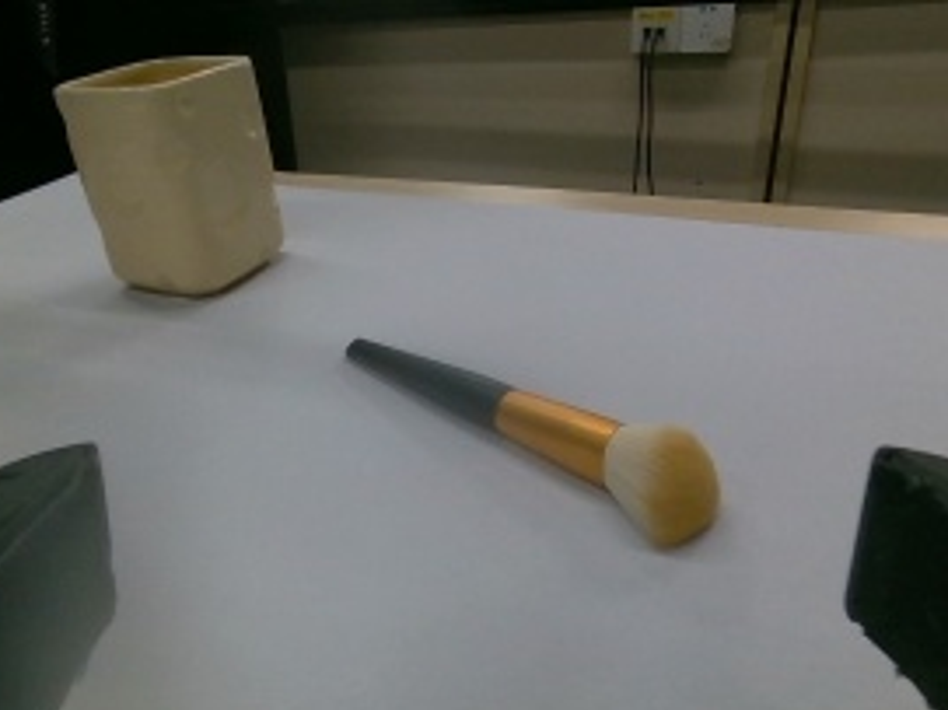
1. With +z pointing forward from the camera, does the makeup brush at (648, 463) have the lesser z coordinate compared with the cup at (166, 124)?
yes
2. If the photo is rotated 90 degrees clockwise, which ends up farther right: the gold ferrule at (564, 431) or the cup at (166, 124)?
the cup
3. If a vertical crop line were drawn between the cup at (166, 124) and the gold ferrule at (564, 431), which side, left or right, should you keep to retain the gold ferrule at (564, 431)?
right
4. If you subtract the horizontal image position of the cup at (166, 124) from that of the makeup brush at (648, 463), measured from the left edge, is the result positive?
yes
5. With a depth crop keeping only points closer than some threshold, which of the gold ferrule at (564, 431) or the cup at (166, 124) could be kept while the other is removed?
the gold ferrule
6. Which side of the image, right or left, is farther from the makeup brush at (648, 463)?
left
